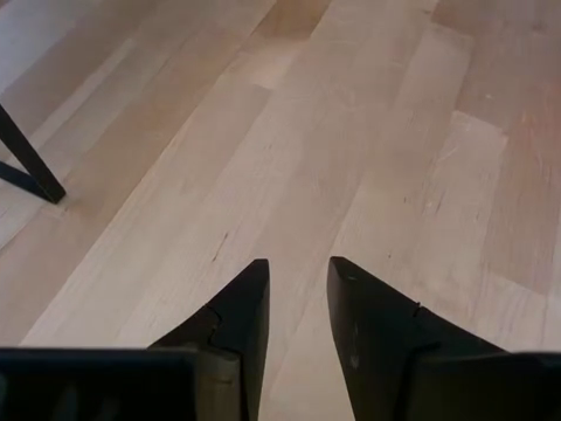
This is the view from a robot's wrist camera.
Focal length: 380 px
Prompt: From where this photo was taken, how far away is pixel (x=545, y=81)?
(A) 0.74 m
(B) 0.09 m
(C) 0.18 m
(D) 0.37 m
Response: D

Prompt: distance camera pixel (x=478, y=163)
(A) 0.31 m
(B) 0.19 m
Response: A

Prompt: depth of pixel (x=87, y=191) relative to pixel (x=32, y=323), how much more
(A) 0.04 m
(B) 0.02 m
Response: A

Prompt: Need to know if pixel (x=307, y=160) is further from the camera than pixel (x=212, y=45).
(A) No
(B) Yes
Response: A

